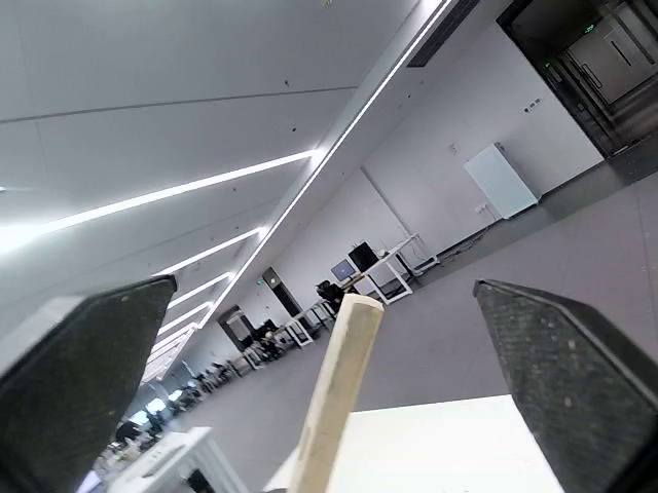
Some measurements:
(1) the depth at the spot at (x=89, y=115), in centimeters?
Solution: approximately 186.0 centimeters
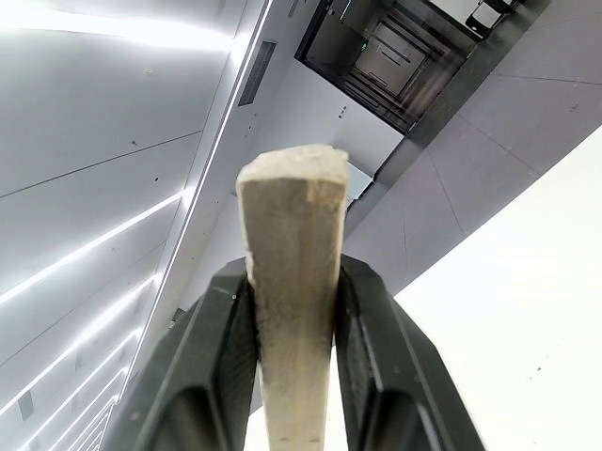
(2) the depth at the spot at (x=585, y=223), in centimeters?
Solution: approximately 24.8 centimeters
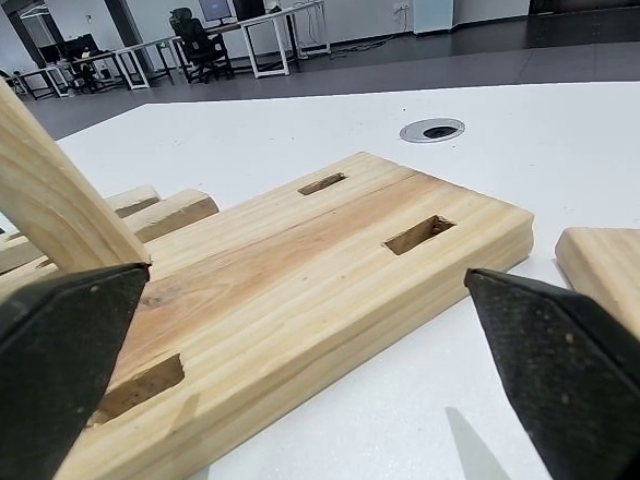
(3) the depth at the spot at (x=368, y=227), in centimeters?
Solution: approximately 17.3 centimeters
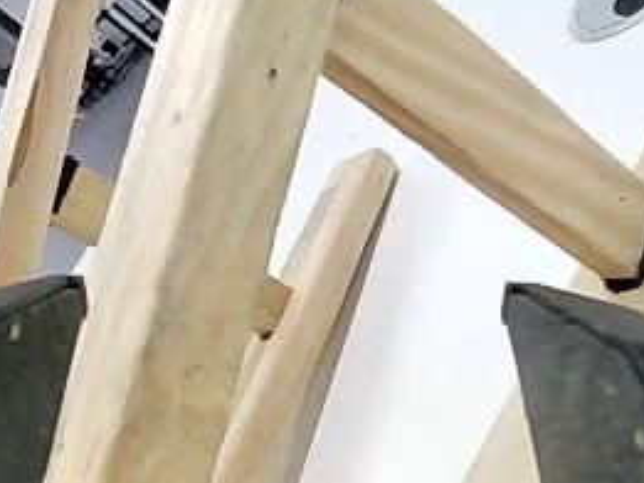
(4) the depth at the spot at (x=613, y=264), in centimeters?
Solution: approximately 19.3 centimeters
